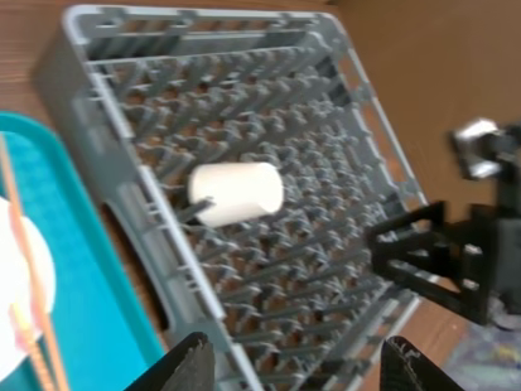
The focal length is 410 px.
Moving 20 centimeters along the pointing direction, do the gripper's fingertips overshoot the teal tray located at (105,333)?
no
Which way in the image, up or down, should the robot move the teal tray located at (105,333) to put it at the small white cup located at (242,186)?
up
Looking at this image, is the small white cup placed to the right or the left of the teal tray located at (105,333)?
right
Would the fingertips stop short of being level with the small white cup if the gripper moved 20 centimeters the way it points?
yes
